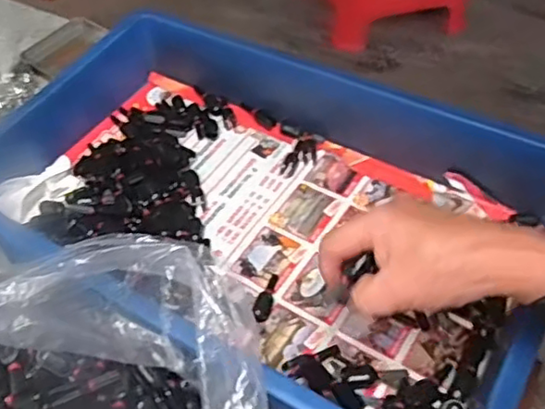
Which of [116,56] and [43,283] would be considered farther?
[116,56]

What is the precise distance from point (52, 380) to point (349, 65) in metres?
1.522

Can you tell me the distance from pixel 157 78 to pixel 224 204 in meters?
0.187

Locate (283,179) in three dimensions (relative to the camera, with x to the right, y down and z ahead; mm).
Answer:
(7, -23, 575)

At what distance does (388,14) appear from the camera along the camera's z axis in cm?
174.9

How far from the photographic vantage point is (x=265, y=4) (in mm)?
2122

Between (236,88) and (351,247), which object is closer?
(351,247)

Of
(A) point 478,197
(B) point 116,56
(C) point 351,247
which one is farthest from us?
(B) point 116,56

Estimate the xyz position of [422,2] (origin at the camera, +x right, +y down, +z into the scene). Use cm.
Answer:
(38.4, -53.6, 175.7)

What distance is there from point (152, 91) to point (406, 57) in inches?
49.63

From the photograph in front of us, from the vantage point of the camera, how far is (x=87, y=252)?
0.351m

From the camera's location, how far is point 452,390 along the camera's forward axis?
437 mm

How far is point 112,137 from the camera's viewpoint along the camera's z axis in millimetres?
600

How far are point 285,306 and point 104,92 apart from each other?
0.981 ft

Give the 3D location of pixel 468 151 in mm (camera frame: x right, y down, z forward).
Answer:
(153, -43, 537)

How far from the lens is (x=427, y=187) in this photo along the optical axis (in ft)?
1.887

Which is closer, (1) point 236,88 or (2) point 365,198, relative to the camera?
(2) point 365,198

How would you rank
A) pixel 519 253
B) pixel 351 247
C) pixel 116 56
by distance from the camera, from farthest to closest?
pixel 116 56 > pixel 351 247 > pixel 519 253

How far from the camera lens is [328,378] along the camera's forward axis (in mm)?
445

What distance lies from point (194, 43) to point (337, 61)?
1.210 m

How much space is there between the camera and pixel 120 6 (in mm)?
1983

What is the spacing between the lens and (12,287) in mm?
328

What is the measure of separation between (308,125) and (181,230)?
171 millimetres
